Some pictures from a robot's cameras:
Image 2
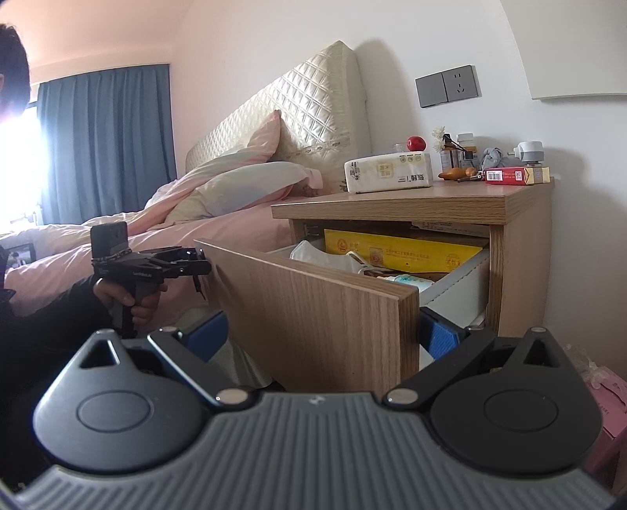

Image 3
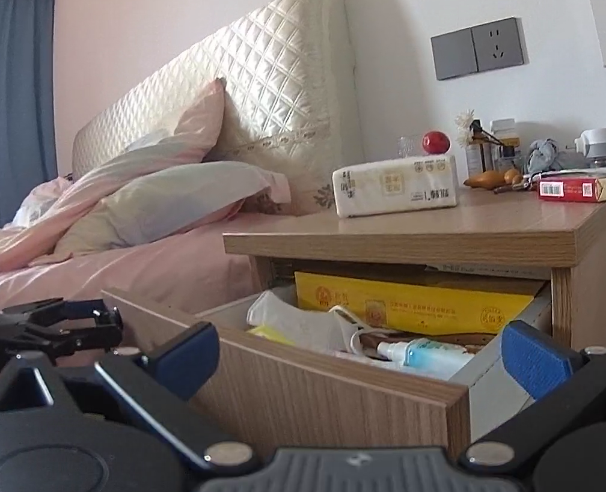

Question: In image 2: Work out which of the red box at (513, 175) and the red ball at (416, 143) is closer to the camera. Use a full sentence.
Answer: The red box at (513, 175) and the red ball at (416, 143) differ in depth, and the closer of them is the red box.

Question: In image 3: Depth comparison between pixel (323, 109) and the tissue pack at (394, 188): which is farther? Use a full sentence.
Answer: Of pixel (323, 109) and the tissue pack at (394, 188), the one farther from the camera is pixel (323, 109).

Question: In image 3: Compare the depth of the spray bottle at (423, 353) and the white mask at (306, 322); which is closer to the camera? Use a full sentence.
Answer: Between the white mask at (306, 322) and the spray bottle at (423, 353), the nearer to the camera turns out to be the spray bottle.

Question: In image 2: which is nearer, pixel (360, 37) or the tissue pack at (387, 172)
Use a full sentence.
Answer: Of the two, pixel (360, 37) and the tissue pack at (387, 172), the one nearest the camera is the tissue pack at (387, 172).

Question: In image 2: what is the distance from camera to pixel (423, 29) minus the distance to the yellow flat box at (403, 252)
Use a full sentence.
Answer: The distance from the camera to pixel (423, 29) exceeds that to the yellow flat box at (403, 252) by 22.6 cm.

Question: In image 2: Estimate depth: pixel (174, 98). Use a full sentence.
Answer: The camera's distance to pixel (174, 98) comes out to 259.4 cm.

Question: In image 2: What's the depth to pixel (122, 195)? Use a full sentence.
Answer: The camera sees pixel (122, 195) at a depth of 257.9 cm.

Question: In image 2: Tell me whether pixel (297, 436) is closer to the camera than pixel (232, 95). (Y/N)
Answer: Y.

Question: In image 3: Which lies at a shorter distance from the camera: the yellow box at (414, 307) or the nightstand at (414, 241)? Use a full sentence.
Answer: Between the yellow box at (414, 307) and the nightstand at (414, 241), the one that comes first in depth is the nightstand.

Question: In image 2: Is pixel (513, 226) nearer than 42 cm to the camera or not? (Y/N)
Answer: Y.

